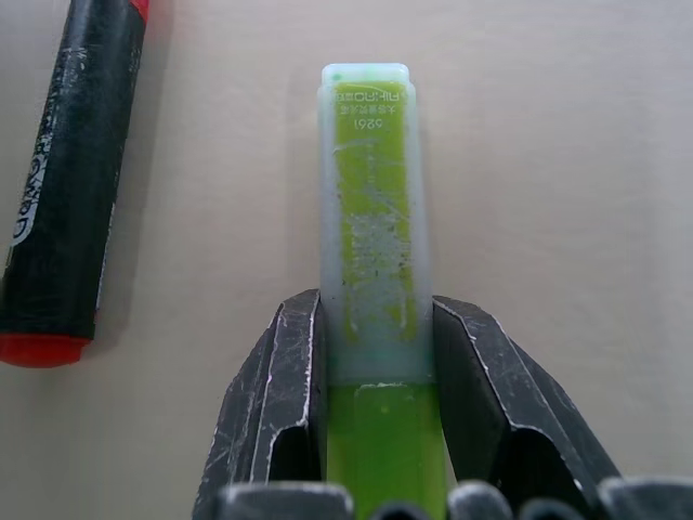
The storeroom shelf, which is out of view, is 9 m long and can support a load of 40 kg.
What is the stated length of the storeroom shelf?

9 m

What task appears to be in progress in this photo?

A gripper is grasping a green highlighter.

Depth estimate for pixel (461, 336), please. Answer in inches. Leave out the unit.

2.9

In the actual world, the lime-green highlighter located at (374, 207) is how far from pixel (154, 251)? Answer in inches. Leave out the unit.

2.3

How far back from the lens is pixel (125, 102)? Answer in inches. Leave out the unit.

4.4

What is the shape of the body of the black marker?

Long and cylindrical

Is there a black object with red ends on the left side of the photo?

Yes, there is a black object with red ends on the left.

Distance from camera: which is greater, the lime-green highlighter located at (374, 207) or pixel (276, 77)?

pixel (276, 77)

